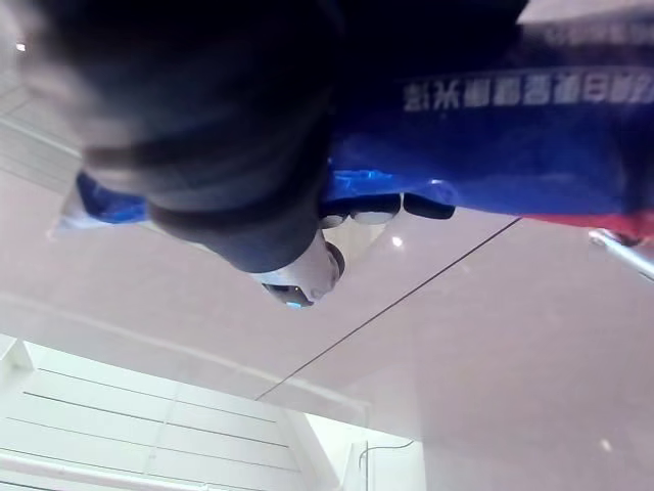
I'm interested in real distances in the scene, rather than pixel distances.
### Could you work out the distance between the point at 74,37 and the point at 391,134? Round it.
0.06 m

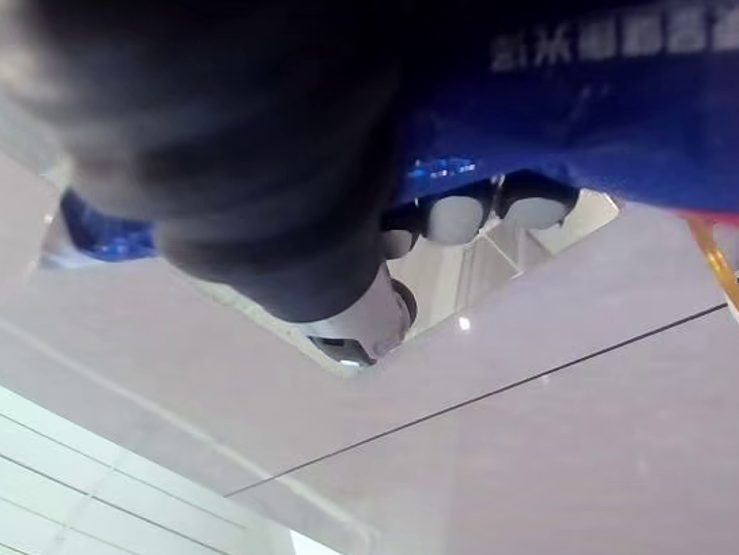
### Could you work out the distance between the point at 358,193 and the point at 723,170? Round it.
0.06 m

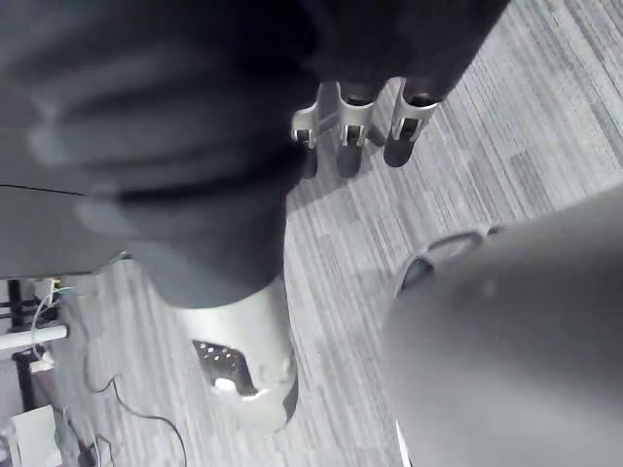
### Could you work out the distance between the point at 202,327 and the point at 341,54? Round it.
0.06 m

